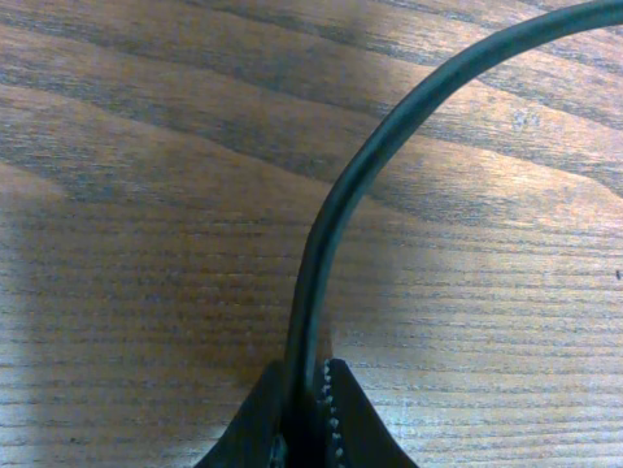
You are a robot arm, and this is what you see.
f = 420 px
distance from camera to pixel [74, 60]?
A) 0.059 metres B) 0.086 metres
B)
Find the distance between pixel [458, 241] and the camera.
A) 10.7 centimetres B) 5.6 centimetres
A)
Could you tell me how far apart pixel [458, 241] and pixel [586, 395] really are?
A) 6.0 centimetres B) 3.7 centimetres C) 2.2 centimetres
A)
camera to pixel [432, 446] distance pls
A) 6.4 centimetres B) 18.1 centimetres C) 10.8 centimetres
C)
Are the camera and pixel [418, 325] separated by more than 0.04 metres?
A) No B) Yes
B)
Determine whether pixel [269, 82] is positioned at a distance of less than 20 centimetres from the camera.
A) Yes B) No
A)
